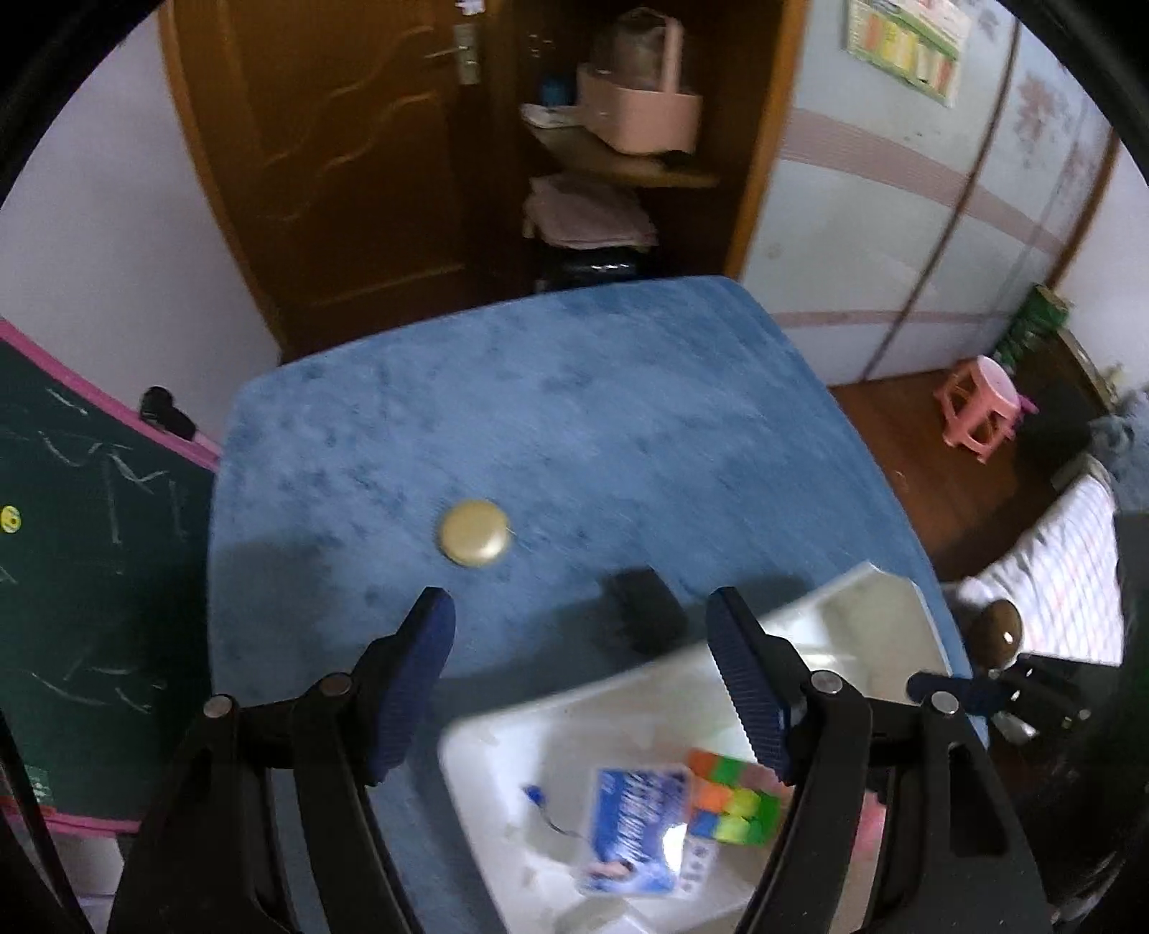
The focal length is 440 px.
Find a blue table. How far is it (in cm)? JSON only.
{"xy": [546, 403], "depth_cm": 38.8}
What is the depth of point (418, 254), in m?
1.145
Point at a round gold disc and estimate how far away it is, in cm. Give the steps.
Pixel: (475, 534)
Endpoints: (443, 554), (505, 513)
Size in pixels = sqrt((505 - 443)^2 + (554 - 513)^2) = 74 px
True size: about 5.5 cm
Depth = focal length * true size / size in pixels = 440 * 5.5 / 74 = 32.7 cm
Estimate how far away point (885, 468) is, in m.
1.134
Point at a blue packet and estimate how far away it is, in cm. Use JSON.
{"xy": [636, 827], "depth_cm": 18.0}
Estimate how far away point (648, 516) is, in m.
0.336
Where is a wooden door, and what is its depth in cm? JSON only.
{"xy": [324, 144], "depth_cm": 74.3}
